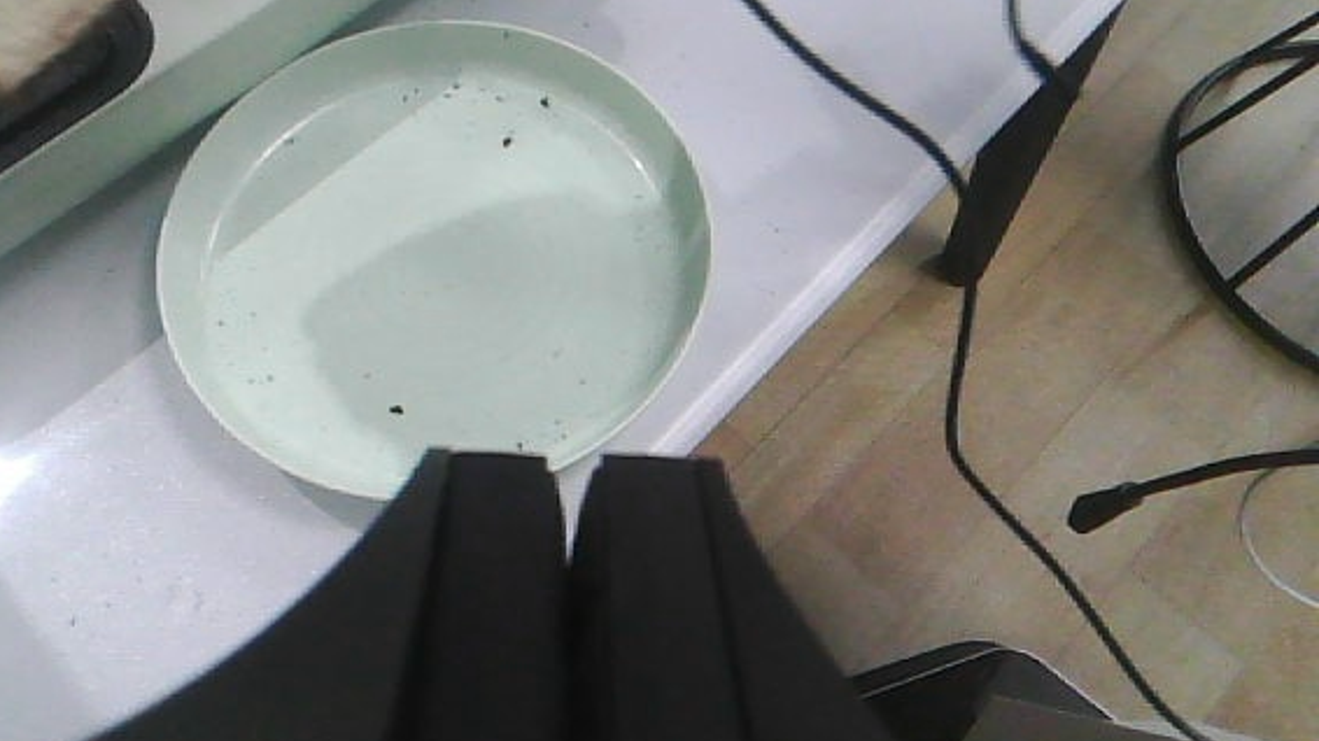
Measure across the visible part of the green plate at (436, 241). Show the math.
Actual size ≈ 18.4 cm
Edge pixels: (159, 301), (704, 208)
Apparent size = √((704 - 159)² + (301 - 208)²) = 553 px
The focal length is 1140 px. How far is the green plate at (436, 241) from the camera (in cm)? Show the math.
Distance from the camera = focal length × actual size / apparent size = 1140 × 18.4 / 553 = 37.9 cm
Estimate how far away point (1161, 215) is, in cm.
131.5
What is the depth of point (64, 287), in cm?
39.7
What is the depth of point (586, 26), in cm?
45.5
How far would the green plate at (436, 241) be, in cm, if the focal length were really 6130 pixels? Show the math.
Distance from the camera = focal length × actual size / apparent size = 6130 × 18.4 / 553 = 204.0 cm
